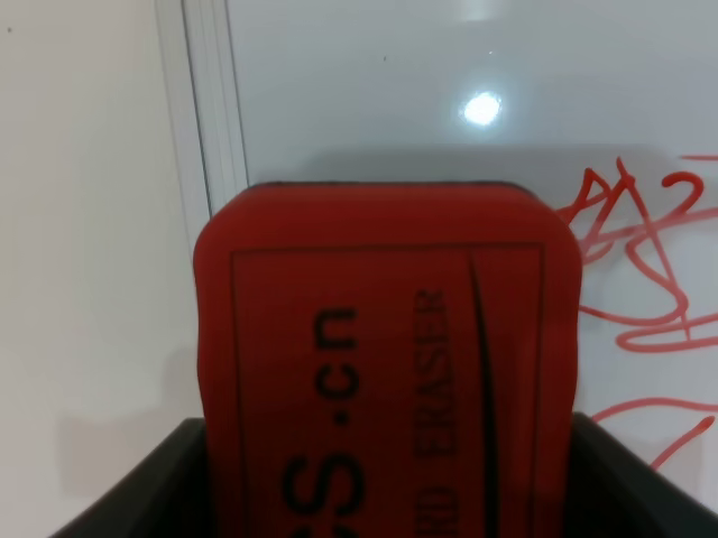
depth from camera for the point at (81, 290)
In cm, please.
14.5 cm.
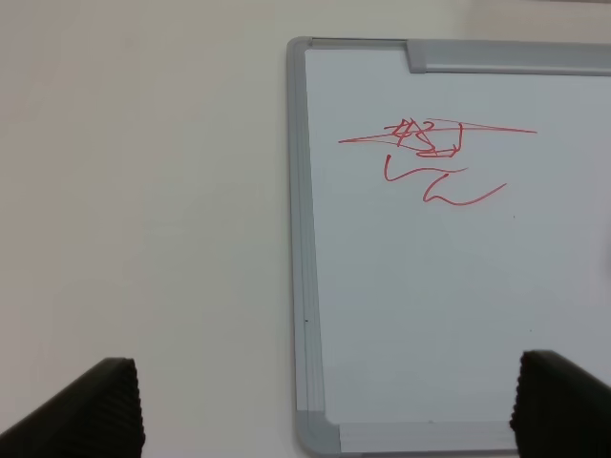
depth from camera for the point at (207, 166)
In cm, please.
47.3 cm.
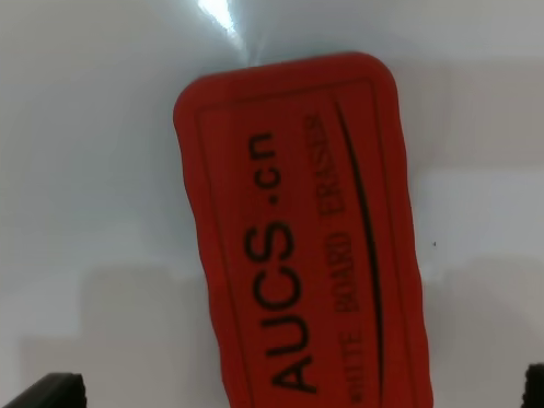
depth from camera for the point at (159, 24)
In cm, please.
17.1 cm.
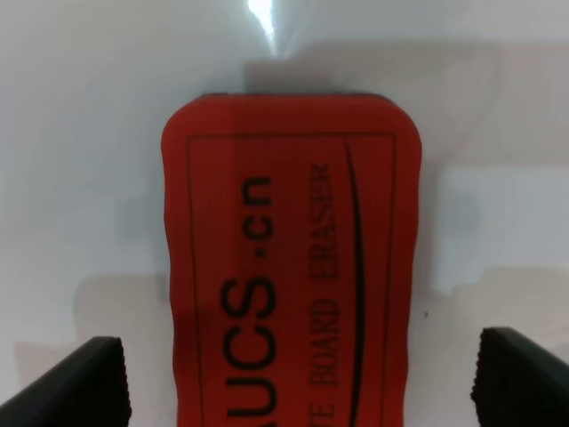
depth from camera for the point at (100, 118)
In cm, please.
12.7 cm.
